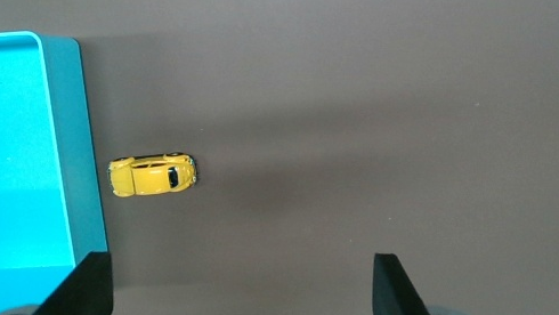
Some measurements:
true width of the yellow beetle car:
2.0in
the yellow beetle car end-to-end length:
4.3in
